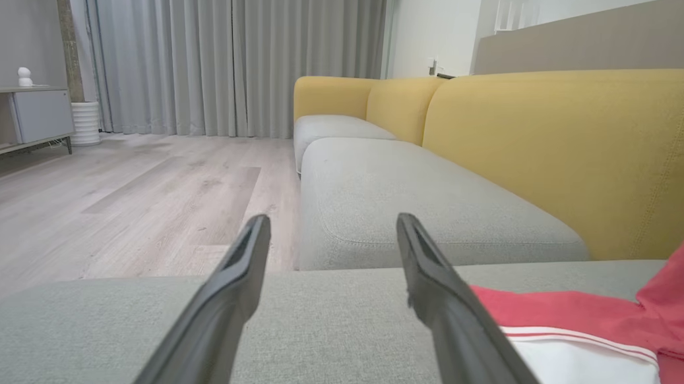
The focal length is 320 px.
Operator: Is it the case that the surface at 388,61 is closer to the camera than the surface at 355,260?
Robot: nope
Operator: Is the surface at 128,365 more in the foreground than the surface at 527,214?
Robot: yep
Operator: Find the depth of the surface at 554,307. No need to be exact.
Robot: approximately 30 cm
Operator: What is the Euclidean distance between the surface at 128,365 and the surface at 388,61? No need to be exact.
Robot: approximately 341 cm
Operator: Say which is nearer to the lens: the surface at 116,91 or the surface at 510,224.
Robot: the surface at 510,224
